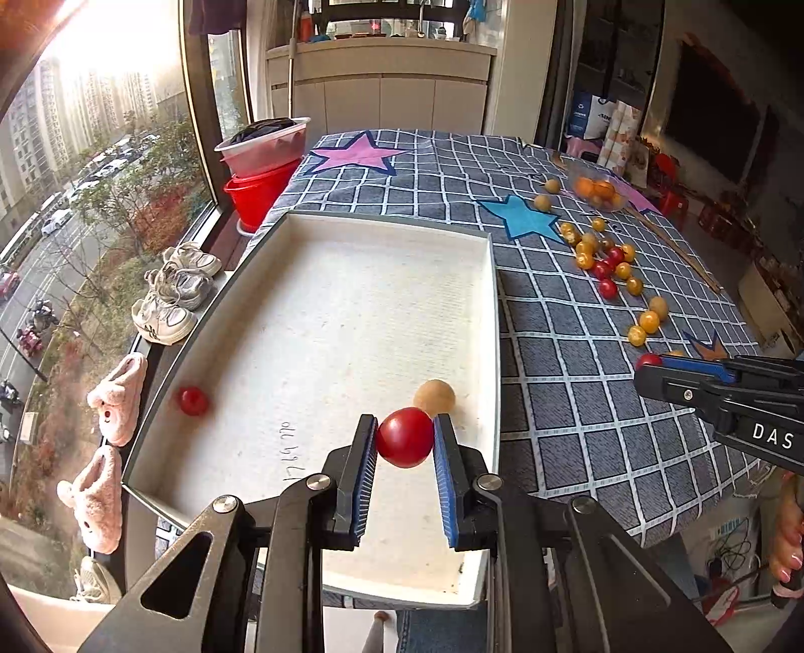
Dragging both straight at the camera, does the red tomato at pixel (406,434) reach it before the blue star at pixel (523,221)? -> Yes.
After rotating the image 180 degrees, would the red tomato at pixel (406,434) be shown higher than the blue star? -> Yes.
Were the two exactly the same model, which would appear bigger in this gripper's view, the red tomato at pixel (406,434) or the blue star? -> The red tomato.
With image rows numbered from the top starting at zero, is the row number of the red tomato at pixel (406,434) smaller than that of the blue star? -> No.
